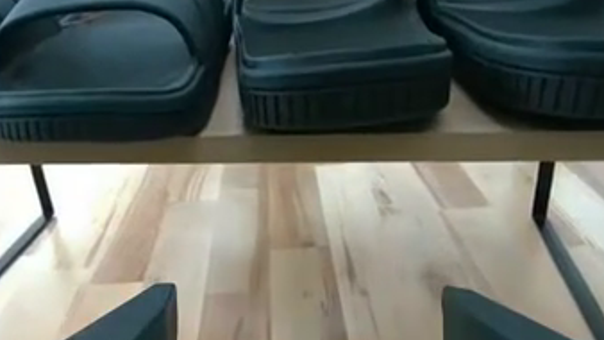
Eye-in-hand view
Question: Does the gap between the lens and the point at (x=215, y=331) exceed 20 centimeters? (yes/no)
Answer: yes

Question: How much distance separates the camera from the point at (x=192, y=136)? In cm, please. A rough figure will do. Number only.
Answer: 22

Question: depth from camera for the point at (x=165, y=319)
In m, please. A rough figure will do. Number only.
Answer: 0.09

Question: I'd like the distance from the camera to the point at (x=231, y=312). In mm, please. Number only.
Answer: 360

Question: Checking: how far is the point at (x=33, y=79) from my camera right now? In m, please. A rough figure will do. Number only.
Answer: 0.22

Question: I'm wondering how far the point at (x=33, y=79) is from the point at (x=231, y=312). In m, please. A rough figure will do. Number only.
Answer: 0.20

